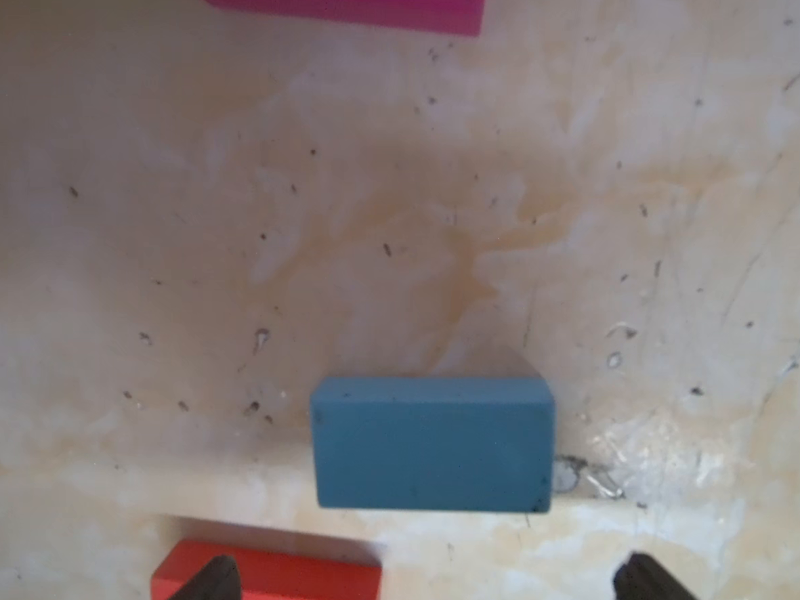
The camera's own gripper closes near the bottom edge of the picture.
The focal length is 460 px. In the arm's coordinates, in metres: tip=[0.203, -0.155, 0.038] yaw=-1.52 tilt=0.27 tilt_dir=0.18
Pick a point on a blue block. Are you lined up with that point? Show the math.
Blue block: at (413, 442)
Spot straight below the gripper: (430, 526)
Error right in the image ~ -0.004 m
Error up in the image ~ 0.021 m
Image right, in the arm's axes = (cos(yaw), sin(yaw)) = (cos(-1.52), sin(-1.52)) = (0.051, -0.999)
Image up, in the arm's axes = (-sin(yaw), cos(yaw)) = (0.999, 0.051)
Move = error right * image right + error up * image up = -0.004 * (0.051, -0.999) + 0.021 * (0.999, 0.051) = (0.021, 0.005) m
Target = tip + move = (0.203, -0.155) + (0.021, 0.005) = (0.224, -0.150) m
Length of the move = sqrt(0.021**2 + 0.005**2) = 0.022 m
Lined up (within 0.02 m)? 0.022 >= 0.02, so no
